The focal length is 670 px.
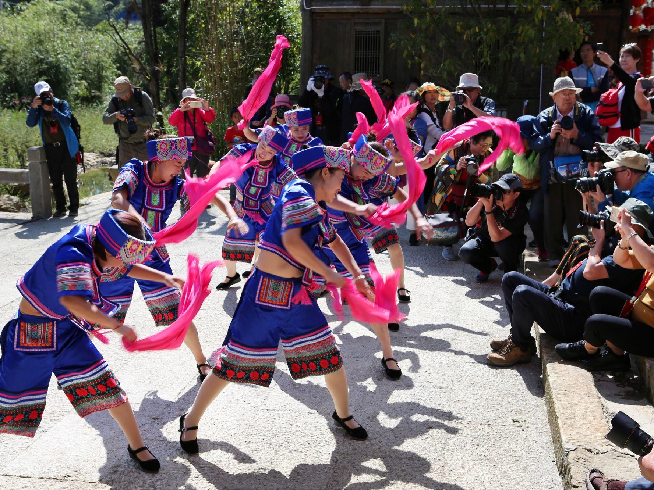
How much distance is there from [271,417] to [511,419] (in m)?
1.44

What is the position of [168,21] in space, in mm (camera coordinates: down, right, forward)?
(-7121, -5067, 21456)

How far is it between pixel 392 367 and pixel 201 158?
20.1 feet

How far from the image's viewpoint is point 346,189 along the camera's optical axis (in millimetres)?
4914

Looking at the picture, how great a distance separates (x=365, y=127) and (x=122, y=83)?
4528 millimetres

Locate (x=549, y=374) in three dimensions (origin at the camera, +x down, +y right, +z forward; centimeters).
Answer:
(79, 136, 412)

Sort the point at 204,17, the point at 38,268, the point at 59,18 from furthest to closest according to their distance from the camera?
the point at 59,18
the point at 204,17
the point at 38,268

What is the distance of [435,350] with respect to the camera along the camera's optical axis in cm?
509

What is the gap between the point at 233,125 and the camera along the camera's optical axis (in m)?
10.5

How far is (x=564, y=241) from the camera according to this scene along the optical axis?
21.4 feet

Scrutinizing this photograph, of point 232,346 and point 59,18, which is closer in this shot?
point 232,346

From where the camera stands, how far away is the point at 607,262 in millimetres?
4306

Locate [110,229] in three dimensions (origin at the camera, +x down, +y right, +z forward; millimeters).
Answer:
(-70, -981, 3048)

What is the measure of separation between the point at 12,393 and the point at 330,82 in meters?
7.75

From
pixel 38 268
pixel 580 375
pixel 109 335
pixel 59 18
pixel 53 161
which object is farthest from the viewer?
pixel 59 18

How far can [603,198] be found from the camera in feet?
15.5

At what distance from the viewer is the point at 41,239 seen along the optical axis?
8396mm

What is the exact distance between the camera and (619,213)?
3801 mm

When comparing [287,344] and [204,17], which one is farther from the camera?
[204,17]

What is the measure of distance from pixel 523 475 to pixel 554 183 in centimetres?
374

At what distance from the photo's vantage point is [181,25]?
14.5m

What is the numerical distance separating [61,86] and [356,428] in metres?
22.6

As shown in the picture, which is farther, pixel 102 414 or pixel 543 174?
pixel 543 174
